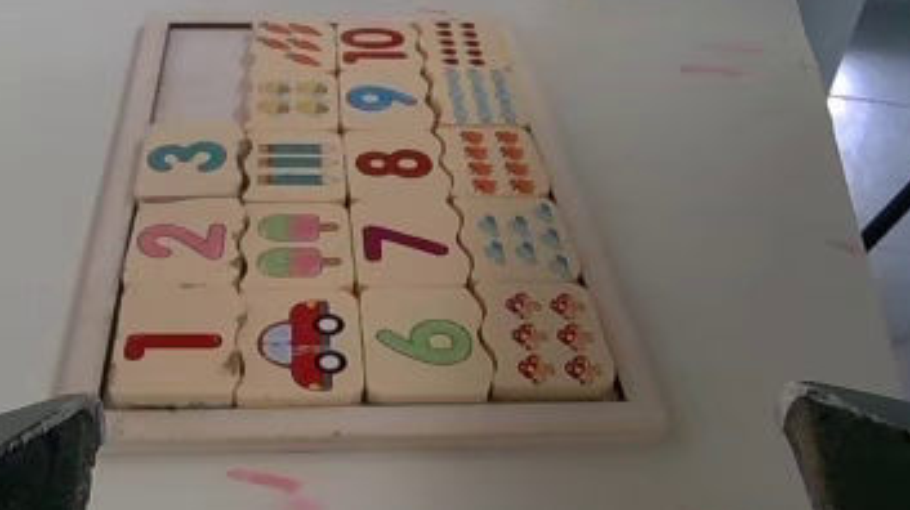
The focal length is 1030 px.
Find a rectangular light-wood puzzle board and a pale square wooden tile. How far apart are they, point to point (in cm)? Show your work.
Rectangular light-wood puzzle board: at (346, 253), depth ~ 25.4 cm
Pale square wooden tile: at (186, 240), depth ~ 25.4 cm
Difference in the image plane ~ 4.0 cm
Depth difference = 25.4 - 25.4 = 0.0 cm
Distance = sqrt(difference in the image plane**2 + depth difference**2) = sqrt(4.0**2 + 0.0**2) = 4.0 cm
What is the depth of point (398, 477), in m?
0.206
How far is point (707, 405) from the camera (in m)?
0.226
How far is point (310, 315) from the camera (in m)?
0.236
